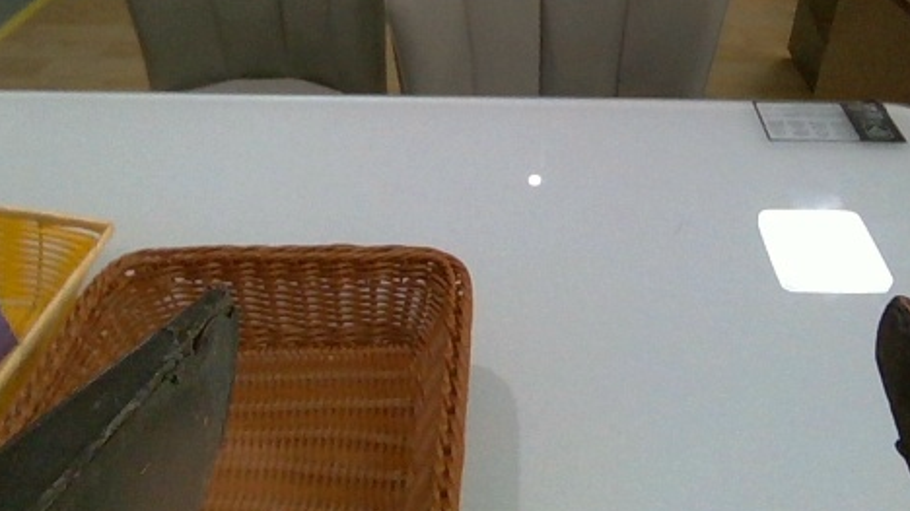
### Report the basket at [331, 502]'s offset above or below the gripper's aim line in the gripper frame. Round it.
Down 32 centimetres

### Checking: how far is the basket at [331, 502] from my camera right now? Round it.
43 centimetres

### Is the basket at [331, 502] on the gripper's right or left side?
Left

